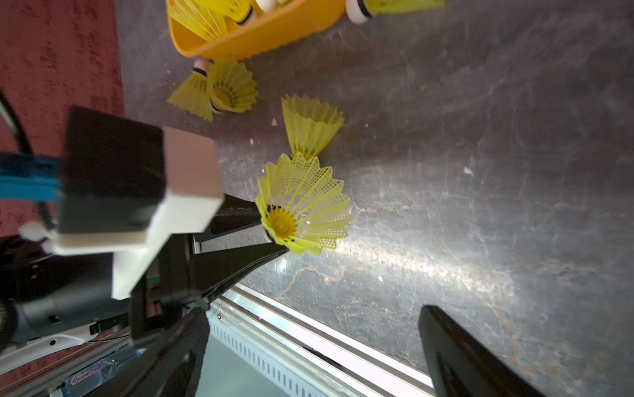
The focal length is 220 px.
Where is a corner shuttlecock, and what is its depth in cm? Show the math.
Location: (307, 142)
Edges: (286, 129), (344, 118)
Apparent size = sqrt((344 - 286)^2 + (129 - 118)^2) = 59 px
True size ≈ 6.3 cm
Distance = focal length * true size / apparent size = 220 * 6.3 / 59 = 23.5 cm
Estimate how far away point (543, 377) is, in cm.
17.1
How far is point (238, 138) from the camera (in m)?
0.333
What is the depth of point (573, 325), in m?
0.159
